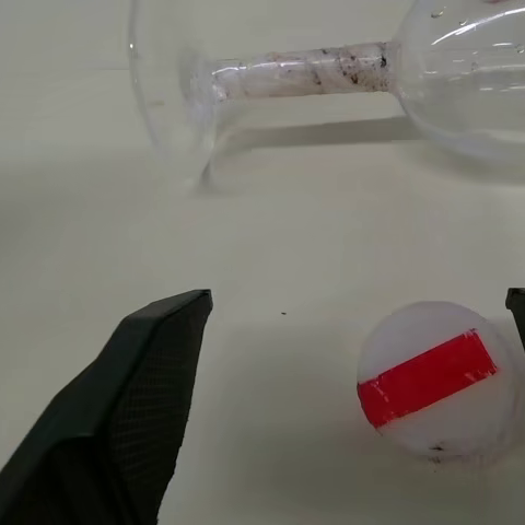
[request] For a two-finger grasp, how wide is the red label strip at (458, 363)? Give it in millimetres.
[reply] about 11 millimetres
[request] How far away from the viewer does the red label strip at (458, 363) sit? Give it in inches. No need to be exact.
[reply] about 4 inches
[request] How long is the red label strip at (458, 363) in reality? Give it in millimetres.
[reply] about 32 millimetres
